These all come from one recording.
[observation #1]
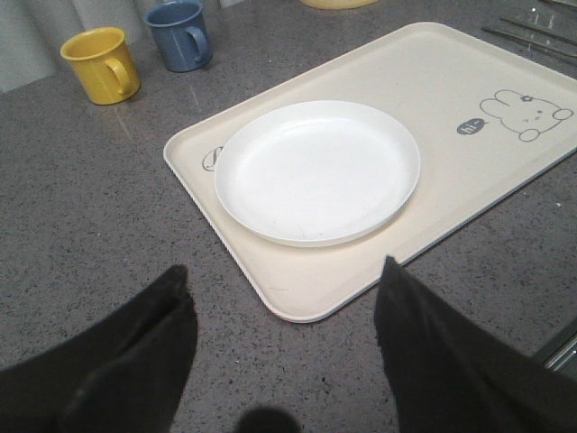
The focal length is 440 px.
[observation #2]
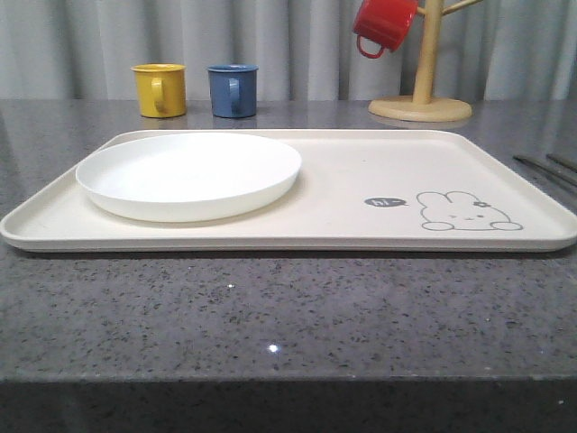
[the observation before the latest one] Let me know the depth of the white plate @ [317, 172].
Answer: about 410 millimeters
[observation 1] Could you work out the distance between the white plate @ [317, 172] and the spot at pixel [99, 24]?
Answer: about 437 millimeters
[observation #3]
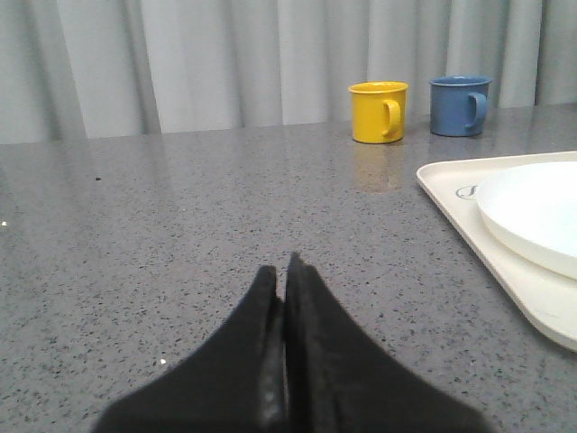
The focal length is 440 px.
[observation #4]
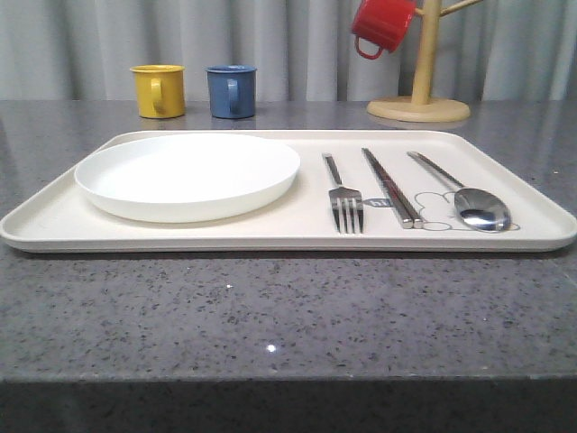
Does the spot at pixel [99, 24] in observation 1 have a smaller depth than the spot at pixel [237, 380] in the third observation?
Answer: no
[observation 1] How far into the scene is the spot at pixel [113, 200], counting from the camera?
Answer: about 427 millimeters
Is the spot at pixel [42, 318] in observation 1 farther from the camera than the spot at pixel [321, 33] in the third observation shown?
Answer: no
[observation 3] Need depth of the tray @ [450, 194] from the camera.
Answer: about 395 millimeters
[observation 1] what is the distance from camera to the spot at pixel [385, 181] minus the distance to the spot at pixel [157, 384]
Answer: about 301 millimeters
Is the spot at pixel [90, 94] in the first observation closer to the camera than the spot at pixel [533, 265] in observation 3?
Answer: no
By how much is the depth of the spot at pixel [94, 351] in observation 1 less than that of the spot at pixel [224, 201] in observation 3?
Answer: 351 millimeters
